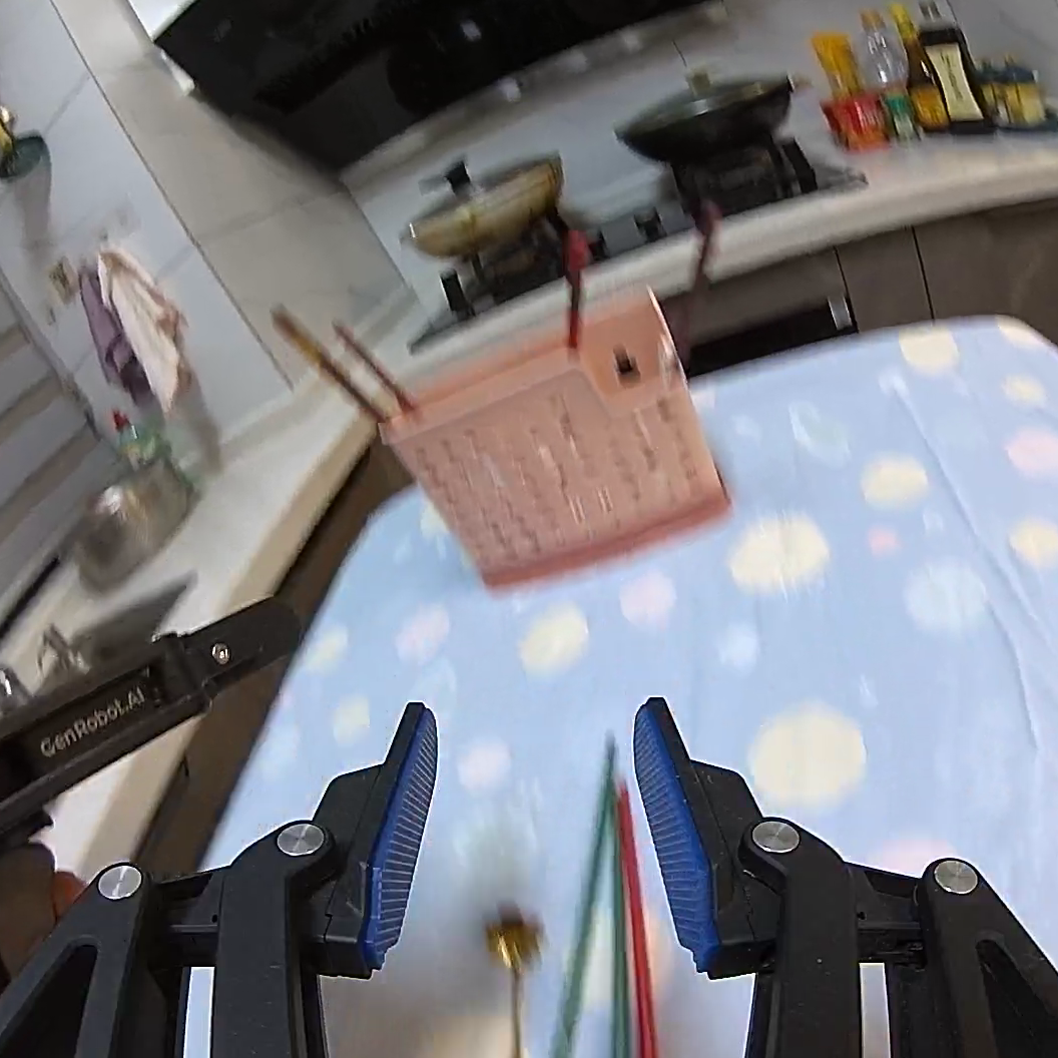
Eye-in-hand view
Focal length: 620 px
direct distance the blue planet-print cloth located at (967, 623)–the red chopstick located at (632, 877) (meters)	0.201
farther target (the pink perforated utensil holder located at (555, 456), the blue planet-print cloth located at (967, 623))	pink perforated utensil holder
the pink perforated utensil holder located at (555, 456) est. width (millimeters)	177
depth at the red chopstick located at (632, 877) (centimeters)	24.7
